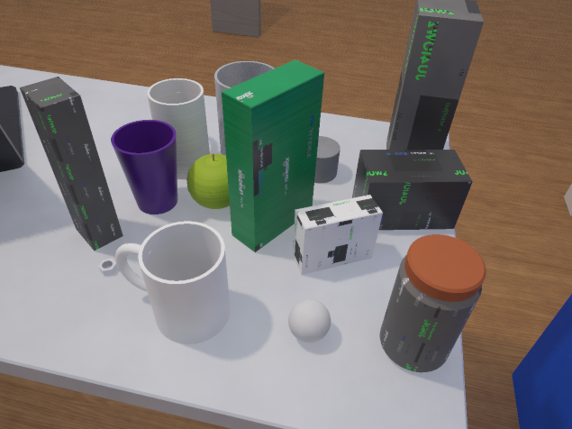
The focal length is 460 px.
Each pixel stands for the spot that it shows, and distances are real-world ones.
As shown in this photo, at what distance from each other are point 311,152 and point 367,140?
21.8 cm

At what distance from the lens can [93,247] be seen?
505mm

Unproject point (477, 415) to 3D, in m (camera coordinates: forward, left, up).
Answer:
(1.040, -0.441, -0.462)

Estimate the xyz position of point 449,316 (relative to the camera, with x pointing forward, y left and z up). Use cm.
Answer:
(34.8, -12.6, -7.8)

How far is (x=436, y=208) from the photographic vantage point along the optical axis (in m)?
0.526

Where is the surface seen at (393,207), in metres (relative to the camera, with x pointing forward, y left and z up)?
(0.521, -0.123, 0.008)

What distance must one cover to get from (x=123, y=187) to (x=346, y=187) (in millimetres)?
289

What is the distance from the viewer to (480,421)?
103.1cm

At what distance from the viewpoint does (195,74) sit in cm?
223.2

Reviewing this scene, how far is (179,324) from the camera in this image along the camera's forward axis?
405 mm

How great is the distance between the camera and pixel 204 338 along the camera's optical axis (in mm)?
427

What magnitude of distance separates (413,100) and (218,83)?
9.56 inches

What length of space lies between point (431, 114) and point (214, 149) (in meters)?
0.300

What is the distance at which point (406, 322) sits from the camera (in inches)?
14.66

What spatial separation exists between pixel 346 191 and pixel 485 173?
1316 millimetres

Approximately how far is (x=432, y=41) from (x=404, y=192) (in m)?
0.175

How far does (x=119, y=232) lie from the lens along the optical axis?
51.9 cm

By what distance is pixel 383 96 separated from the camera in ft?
6.985
